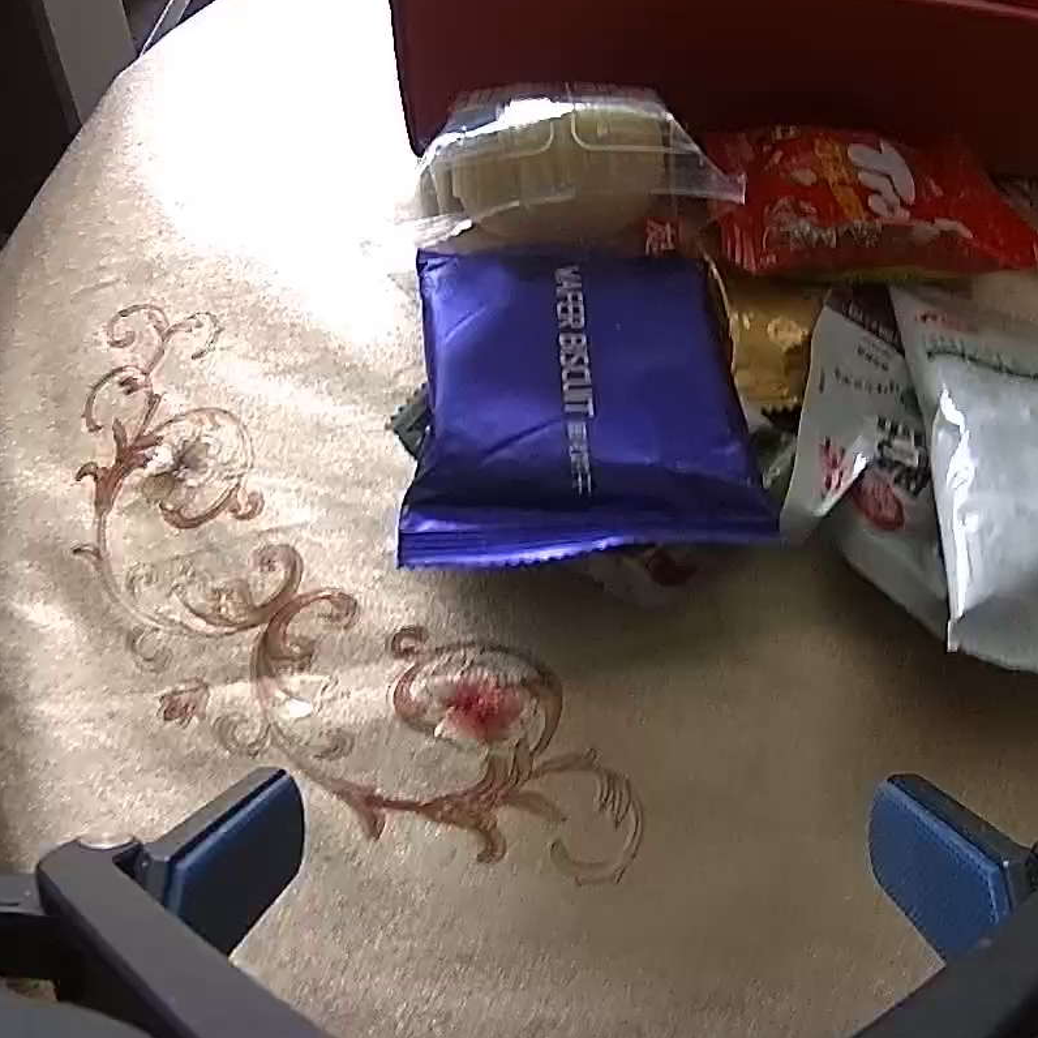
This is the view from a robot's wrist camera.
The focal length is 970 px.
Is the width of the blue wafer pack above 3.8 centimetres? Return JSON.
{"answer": true}
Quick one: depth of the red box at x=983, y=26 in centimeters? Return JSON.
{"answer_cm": 25.1}
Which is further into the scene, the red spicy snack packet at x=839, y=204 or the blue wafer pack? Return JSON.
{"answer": "red spicy snack packet"}
